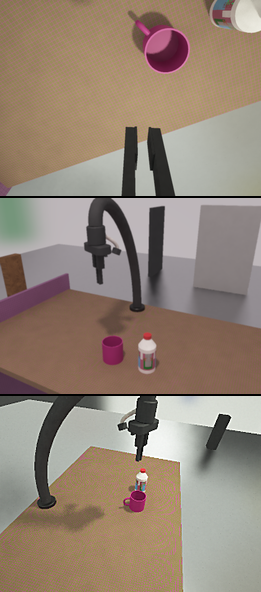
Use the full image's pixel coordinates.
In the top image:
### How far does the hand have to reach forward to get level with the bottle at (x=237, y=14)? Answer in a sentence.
The forward offset of the bottle at (x=237, y=14) from the gripper's fingertips along the tool axis is 8.2 in.

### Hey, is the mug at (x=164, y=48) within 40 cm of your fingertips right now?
Yep.

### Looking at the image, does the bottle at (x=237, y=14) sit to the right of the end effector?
Yep.

